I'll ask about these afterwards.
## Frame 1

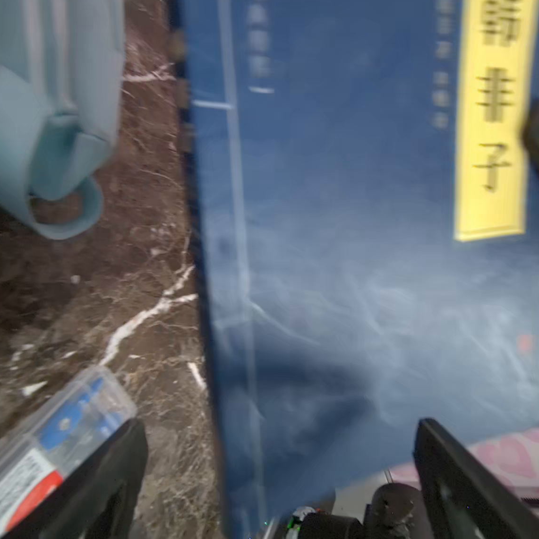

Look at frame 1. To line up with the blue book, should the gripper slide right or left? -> right
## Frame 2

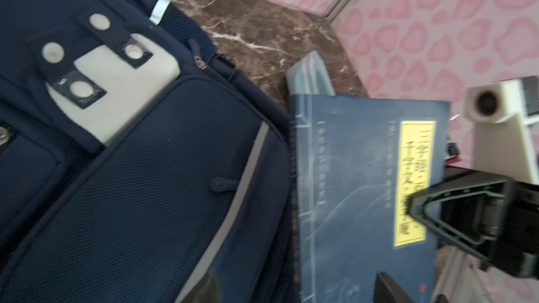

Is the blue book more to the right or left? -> right
